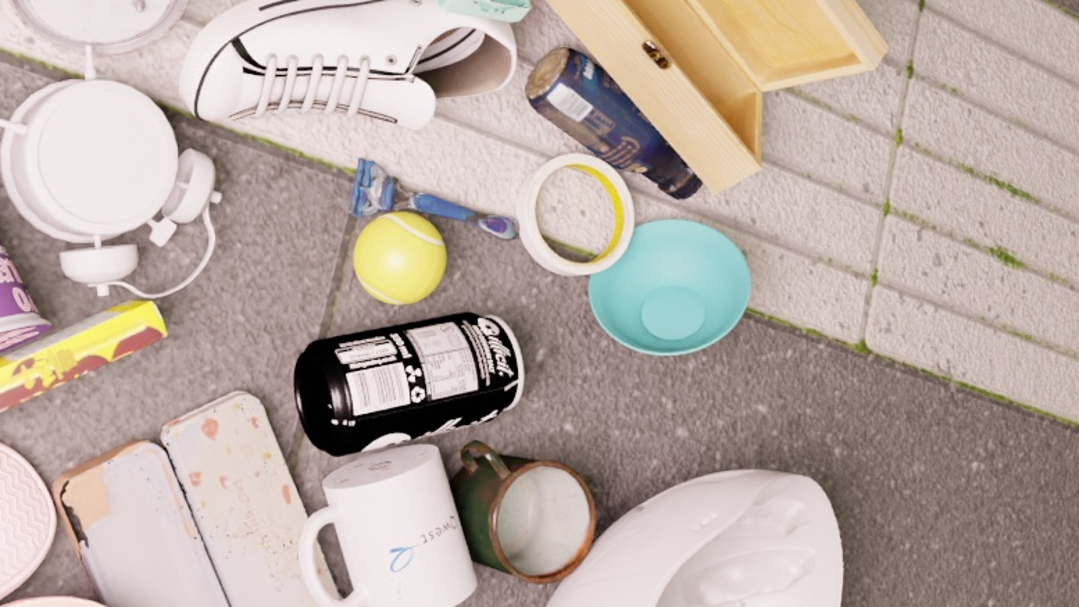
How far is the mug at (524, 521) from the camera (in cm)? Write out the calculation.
Edges: (450, 483), (597, 521)
True span ≈ 10.9 cm
Span in pixels = sqrt((597 - 450)^2 + (521 - 483)^2) = 152 px
Focal length ≈ 1270 px
Distance = focal length * true span / span in pixels = 1270 * 10.9 / 152 = 91.1 cm
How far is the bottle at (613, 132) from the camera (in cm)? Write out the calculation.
Edges: (536, 64), (694, 194)
True span ≈ 15.9 cm
Span in pixels = sqrt((694 - 536)^2 + (194 - 64)^2) = 205 px
Distance = focal length * true span / span in pixels = 1270 * 15.9 / 205 = 98.5 cm
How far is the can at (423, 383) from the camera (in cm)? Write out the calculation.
Edges: (297, 405), (523, 358)
True span ≈ 16.0 cm
Span in pixels = sqrt((523 - 297)^2 + (405 - 358)^2) = 231 px
Distance = focal length * true span / span in pixels = 1270 * 16.0 / 231 = 88.0 cm
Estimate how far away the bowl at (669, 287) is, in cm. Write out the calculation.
Edges: (588, 286), (751, 286)
True span ≈ 12.7 cm
Span in pixels = 751 - 588 = 163 px
Distance = focal length * true span / span in pixels = 1270 * 12.7 / 163 = 99.0 cm
